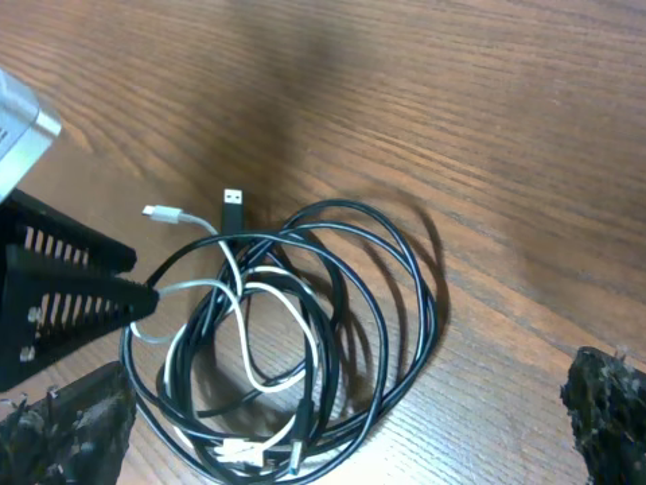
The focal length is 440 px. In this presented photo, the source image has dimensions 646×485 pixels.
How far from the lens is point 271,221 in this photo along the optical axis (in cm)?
29.9

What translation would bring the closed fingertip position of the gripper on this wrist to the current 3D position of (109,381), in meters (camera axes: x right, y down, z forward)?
(-0.046, -0.006, -0.006)

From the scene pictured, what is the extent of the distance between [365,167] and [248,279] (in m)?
0.105

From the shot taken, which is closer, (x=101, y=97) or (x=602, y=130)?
(x=602, y=130)

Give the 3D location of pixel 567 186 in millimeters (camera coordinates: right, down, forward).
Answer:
(130, -30, 227)

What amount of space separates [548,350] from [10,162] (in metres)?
0.250

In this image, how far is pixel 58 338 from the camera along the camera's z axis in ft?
0.669

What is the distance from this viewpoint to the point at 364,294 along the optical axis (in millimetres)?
251

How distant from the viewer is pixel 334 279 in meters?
0.268

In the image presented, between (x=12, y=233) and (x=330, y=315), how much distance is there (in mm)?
174

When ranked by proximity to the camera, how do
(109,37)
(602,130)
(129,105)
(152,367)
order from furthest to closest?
1. (109,37)
2. (129,105)
3. (152,367)
4. (602,130)

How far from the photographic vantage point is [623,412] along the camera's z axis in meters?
0.074

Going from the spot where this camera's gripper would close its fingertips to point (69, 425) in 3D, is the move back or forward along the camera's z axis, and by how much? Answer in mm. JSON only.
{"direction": "back", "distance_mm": 18}

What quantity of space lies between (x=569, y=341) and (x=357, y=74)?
0.688 feet

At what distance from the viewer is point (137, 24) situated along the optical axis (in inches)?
16.16

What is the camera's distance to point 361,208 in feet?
0.865

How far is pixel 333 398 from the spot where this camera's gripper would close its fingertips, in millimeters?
150

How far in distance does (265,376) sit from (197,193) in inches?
5.76

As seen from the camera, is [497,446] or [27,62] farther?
[27,62]

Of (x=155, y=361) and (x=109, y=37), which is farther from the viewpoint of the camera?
(x=109, y=37)

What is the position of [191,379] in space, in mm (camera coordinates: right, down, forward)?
(-88, 92, 297)

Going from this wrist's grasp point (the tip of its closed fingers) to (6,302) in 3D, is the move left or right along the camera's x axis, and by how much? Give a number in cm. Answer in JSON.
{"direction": "left", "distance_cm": 12.7}

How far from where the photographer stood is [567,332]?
21.2 centimetres

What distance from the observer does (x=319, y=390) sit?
25.6 cm

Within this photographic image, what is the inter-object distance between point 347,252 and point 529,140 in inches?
4.83

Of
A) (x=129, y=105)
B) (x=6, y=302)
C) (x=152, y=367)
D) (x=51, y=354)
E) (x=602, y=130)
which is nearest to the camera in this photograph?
(x=6, y=302)

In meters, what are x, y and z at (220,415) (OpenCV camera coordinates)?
(-0.066, 0.111, 0.282)
